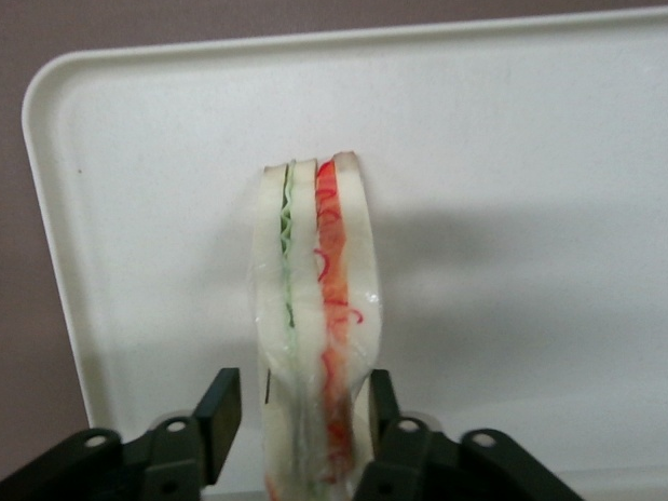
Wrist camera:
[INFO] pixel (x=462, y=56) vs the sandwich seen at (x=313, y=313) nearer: The sandwich seen at (x=313, y=313).
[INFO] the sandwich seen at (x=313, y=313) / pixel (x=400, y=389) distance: 111 millimetres.
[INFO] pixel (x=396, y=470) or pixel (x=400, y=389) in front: Pixel (x=396, y=470).
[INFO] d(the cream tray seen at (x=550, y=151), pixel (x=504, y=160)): 24 millimetres.
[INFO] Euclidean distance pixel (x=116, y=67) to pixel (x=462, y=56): 166 millimetres.
